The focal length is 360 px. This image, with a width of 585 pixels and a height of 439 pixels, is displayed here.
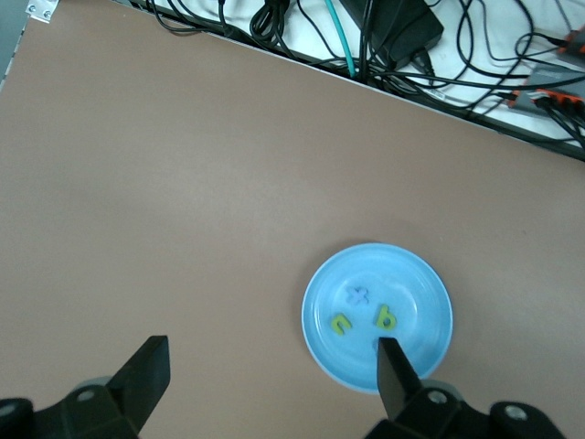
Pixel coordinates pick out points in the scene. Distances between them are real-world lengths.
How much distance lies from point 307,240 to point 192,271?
18.0cm

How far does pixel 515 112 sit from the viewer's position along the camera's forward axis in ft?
1.63

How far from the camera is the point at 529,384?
47.3 cm

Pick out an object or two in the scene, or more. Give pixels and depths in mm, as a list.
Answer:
- power brick (402, 37): 498 mm
- blue plate (402, 275): 489 mm

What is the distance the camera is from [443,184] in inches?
19.68

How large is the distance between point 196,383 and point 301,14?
1.910ft

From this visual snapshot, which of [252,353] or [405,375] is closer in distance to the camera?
[405,375]

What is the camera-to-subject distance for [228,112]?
0.54m

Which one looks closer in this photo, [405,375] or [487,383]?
[405,375]

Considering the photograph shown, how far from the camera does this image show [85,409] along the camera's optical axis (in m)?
0.10

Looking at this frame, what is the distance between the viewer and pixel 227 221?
0.53 metres

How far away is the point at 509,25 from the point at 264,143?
1.279ft

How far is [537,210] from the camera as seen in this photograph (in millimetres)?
484

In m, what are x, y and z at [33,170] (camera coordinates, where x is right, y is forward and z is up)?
(-0.428, 0.574, 0.086)

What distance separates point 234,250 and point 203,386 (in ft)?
0.68

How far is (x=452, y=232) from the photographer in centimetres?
49.5

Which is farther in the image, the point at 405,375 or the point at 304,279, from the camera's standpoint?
the point at 304,279

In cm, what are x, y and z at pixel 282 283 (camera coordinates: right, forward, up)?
(-1.8, 51.7, -8.7)
